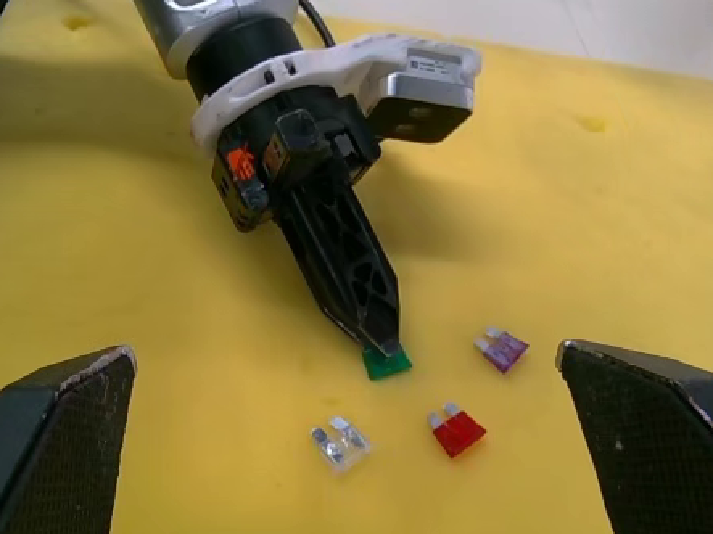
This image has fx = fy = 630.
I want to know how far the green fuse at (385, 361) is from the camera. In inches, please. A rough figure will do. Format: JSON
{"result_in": 10}
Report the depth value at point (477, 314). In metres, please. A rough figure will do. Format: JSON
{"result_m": 0.30}
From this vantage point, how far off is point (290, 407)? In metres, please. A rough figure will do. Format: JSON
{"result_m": 0.24}
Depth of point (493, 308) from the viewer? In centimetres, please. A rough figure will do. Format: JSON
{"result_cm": 30}
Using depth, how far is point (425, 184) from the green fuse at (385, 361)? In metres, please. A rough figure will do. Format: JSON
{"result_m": 0.12}
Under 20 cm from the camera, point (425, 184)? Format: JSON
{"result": false}
